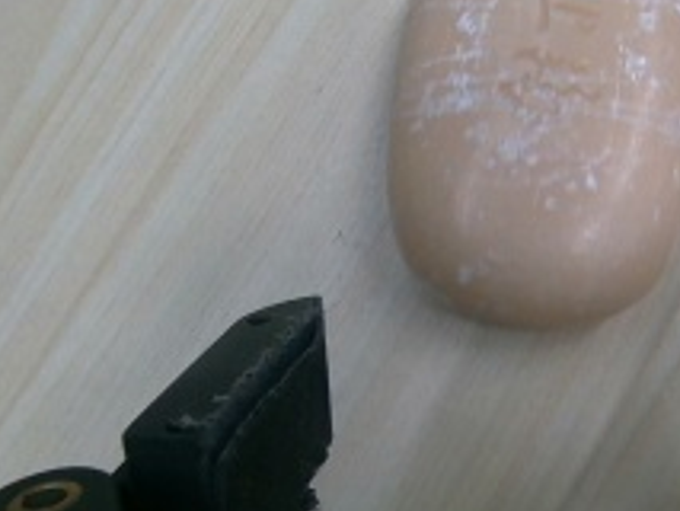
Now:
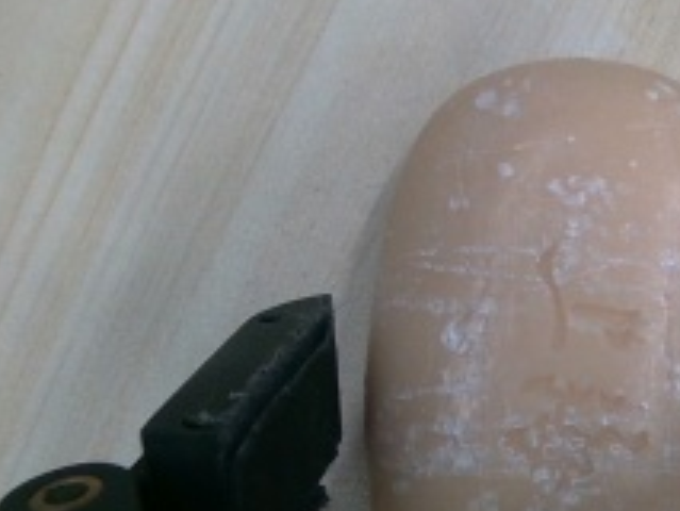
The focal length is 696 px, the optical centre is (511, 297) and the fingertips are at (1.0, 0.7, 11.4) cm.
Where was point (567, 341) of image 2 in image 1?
[548, 27]
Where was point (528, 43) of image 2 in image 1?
out of view
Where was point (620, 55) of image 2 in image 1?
out of view
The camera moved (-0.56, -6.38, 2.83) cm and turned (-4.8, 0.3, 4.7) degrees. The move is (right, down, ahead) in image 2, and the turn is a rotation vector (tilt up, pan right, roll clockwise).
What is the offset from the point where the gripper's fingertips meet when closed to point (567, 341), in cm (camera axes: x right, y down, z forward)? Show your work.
Match in image 1: (548, 27)
Lens distortion: small
Corrected for the turn = (548, 27) rotated by (4.8, -0.3, -4.7) degrees = (520, -44)
Parallax in y = -44 − 341 = -385 px
Pixels from centre = -44 − 297 = -341 px
Depth = (focal length × move down − pixels from centre × move ahead) ÷ parallax = (696 × (-6.38) − (-341) × 2.83) ÷ (-385) = (-4440.48 − (-965.03)) ÷ (-385) = -3475.45 ÷ (-385) = 9.0 cm
Right of the camera = (x − centre x) × depth ÷ focal length = (567 − 511) × 9.0 ÷ 696 = 0.7 cm
Down from the camera = (y − centre y) × depth ÷ focal length = (341 − 297) × 9.0 ÷ 696 = 0.6 cm
From the fingertips = (right, down, depth) − fingertips = (0.7, 0.6, 9.0) − (1.0, 0.7, 11.4) = (-0.3, -0.1, -2.4) cm
If I closed now, would that point be between the fingertips? yes
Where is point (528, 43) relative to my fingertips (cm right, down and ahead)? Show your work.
Match in image 1: out of view, so can't triangulate
Depth by eye ≈ 12.3 cm
Right of the camera = (x − centre x) × depth ÷ focal length = (528 − 511) × 12.3 ÷ 696 = 0.3 cm
Down from the camera = (y − centre y) × depth ÷ focal length = (43 − 297) × 12.3 ÷ 696 = -4.5 cm
From the fingertips = (right, down, depth) − fingertips = (0.3, -4.5, 12.3) − (1.0, 0.7, 11.4) = (-0.7, -5.2, 0.9) cm
If I closed now, would that point be between the fingertips? no
